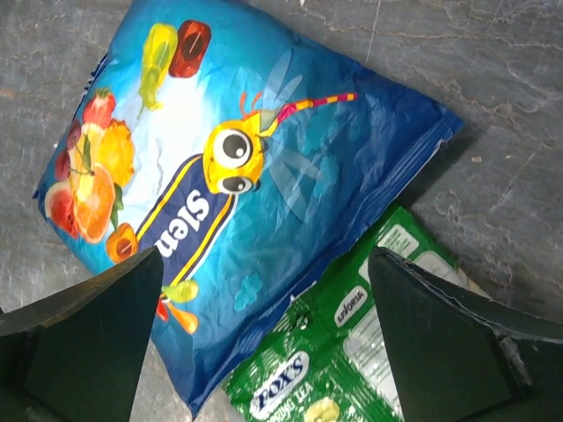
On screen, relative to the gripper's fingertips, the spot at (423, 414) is lower.
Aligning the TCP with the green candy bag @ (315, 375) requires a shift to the right.
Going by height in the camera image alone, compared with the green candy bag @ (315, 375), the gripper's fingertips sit higher.
